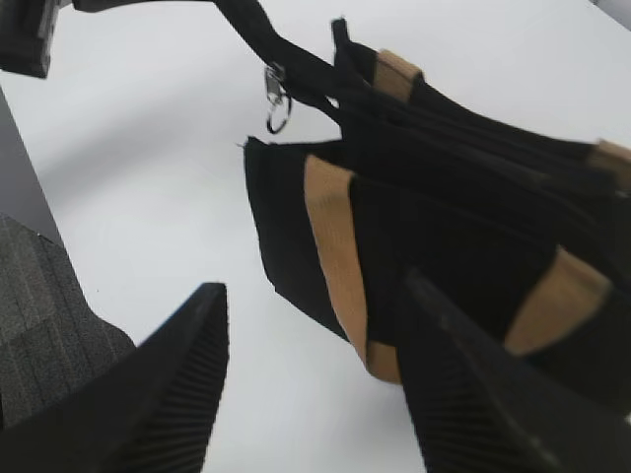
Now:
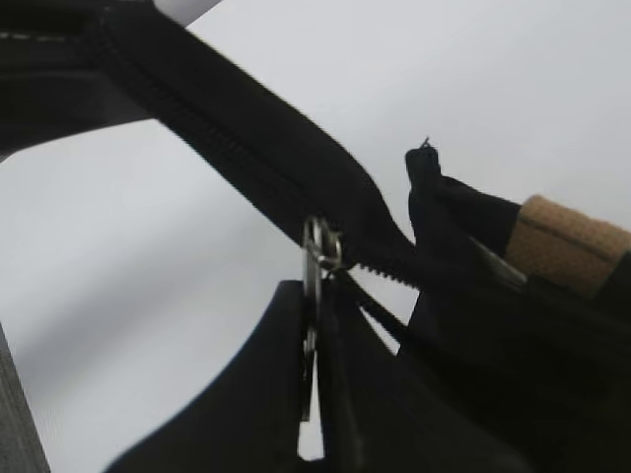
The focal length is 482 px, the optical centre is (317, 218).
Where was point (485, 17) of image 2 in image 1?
out of view
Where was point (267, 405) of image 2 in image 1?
on the gripper
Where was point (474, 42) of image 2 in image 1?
out of view
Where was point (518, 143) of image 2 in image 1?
[422, 61]
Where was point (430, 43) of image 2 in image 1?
out of view
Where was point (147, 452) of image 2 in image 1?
on the gripper
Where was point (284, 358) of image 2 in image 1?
on the gripper
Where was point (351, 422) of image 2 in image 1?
on the gripper
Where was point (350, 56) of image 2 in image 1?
out of view
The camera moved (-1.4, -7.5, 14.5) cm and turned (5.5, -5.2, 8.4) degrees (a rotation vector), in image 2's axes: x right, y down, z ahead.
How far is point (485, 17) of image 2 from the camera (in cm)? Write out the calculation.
In image 1: out of view, so can't triangulate
Depth by eye ≈ 40.8 cm
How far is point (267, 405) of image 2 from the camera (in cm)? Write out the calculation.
In image 1: it moves with the camera, so can't triangulate
Depth by eye ≈ 6.9 cm
